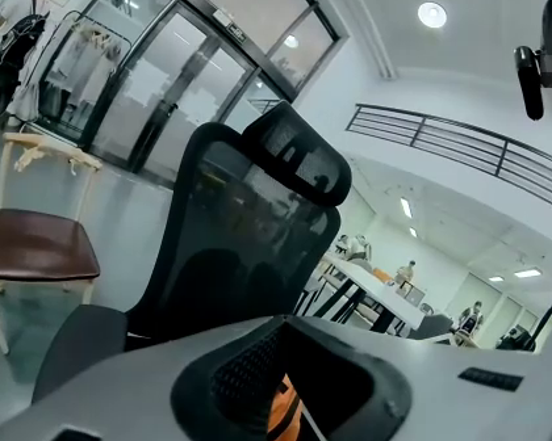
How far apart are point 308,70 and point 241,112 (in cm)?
168.6

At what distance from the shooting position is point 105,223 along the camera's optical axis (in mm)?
2281

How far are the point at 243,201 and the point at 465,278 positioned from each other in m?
8.496

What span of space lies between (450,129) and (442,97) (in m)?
0.827

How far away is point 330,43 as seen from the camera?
3.196m

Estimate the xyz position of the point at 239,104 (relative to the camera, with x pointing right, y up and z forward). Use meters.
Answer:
(-0.603, 1.882, 2.927)

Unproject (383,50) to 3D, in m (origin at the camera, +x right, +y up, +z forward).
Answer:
(2.148, 3.488, 2.955)

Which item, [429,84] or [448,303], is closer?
[429,84]

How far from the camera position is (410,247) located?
6513 mm

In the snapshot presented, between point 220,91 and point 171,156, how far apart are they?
123.9 centimetres

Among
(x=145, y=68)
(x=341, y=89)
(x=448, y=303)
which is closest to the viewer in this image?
(x=145, y=68)

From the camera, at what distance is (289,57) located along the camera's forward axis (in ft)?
9.719

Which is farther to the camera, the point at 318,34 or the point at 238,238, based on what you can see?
the point at 318,34

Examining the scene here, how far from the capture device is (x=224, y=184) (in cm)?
43.9

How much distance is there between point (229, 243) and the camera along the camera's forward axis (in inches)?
18.52

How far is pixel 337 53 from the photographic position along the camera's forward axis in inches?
118.24

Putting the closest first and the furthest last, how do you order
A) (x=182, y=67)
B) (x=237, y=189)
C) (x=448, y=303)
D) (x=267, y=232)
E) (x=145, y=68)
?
(x=237, y=189), (x=267, y=232), (x=145, y=68), (x=182, y=67), (x=448, y=303)

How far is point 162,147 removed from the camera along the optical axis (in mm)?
2614

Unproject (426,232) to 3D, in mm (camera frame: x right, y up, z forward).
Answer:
(4917, -444, 5532)

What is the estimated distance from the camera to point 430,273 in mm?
5851

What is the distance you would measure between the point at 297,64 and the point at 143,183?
3364 millimetres

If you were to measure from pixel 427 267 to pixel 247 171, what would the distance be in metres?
7.971

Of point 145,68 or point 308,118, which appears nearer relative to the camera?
point 145,68
